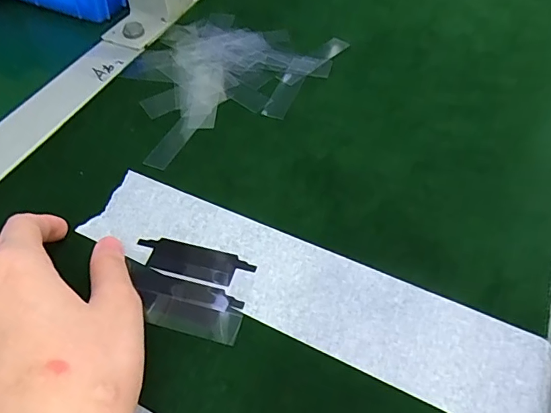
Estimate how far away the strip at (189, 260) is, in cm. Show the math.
Edge pixels: (138, 244), (255, 272)
Physical size ~ 6.2 cm
Size in pixels = sqrt((255 - 138)**2 + (272 - 244)**2) = 120 px
Focal length ~ 470 px
Depth = focal length * physical size / size in pixels = 470 * 6.2 / 120 = 24.3 cm
